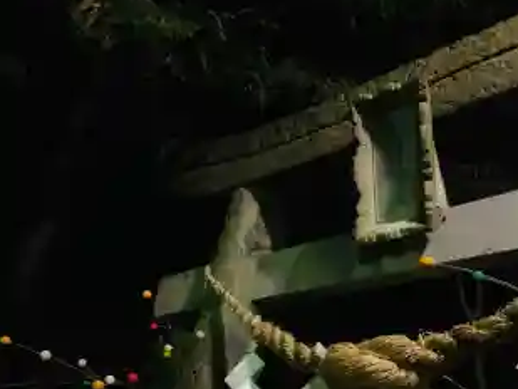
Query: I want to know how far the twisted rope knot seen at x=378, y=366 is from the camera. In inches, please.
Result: about 165.6 inches
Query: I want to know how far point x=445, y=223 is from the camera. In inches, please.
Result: about 167.3 inches
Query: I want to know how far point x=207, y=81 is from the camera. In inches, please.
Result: about 195.8 inches
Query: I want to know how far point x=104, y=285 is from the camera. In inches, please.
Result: about 228.8 inches
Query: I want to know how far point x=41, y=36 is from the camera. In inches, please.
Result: about 196.4 inches
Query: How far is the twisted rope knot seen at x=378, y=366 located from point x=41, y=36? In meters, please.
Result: about 1.693 meters
